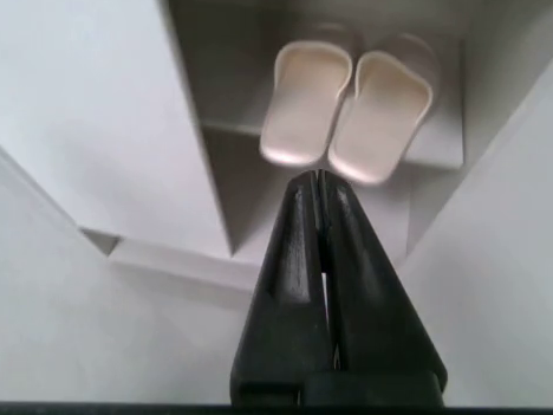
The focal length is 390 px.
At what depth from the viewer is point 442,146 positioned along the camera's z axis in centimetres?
41.5

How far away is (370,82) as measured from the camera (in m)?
0.403

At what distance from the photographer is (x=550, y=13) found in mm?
290

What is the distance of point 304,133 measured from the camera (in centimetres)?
40.4

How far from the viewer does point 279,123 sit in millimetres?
407

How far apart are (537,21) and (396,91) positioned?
0.431 feet

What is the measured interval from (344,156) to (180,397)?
48.7 cm

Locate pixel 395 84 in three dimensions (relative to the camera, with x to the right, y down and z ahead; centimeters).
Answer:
(12.4, -12.9, 39.8)

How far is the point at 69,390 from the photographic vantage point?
63.9 cm

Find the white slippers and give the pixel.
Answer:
(388, 105)

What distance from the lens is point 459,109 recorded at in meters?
0.426

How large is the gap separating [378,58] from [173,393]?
1.899ft

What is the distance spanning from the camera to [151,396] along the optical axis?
0.628 meters

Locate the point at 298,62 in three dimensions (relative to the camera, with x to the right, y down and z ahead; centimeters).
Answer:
(2.3, -15.7, 41.5)
